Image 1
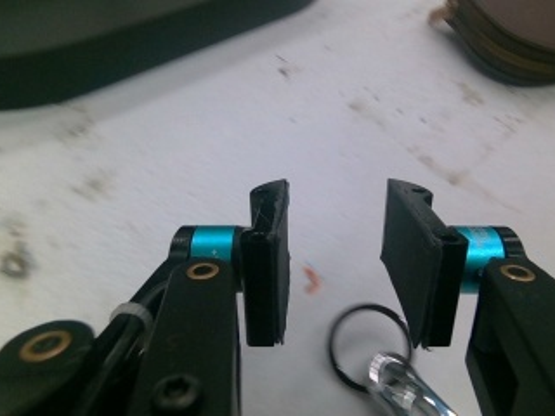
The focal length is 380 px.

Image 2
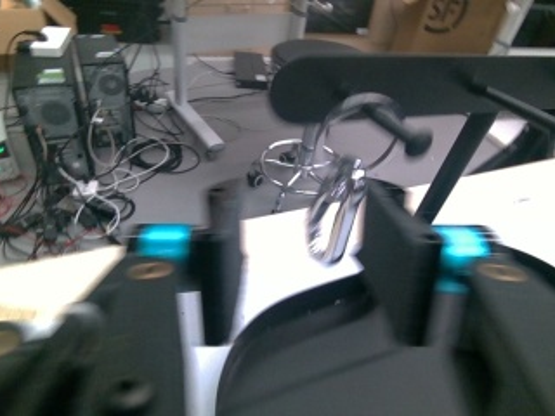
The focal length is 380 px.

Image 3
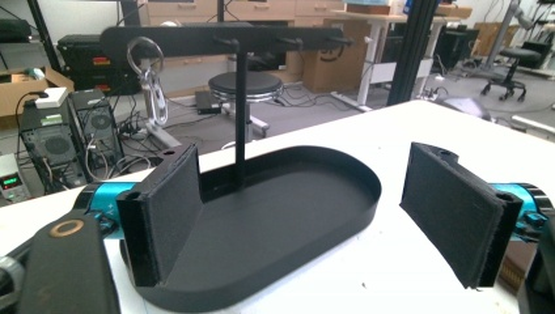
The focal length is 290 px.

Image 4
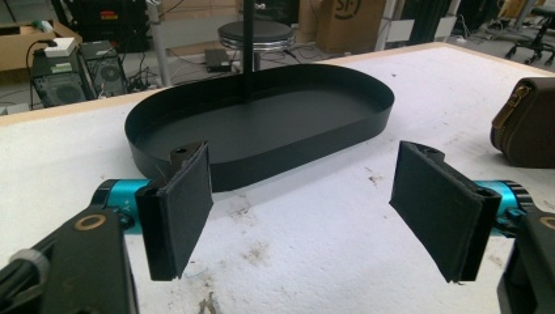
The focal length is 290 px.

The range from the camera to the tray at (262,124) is 12.6 inches.
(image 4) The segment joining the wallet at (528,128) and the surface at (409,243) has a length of 6.7 inches.
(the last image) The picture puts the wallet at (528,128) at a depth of 10.1 inches.
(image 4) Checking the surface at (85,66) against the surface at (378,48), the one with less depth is the surface at (85,66).
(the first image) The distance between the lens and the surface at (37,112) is 8.0 inches.
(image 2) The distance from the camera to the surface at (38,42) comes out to 47.7 inches.
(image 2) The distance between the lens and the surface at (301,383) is 9.4 inches.
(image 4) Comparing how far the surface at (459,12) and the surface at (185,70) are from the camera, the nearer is the surface at (185,70).
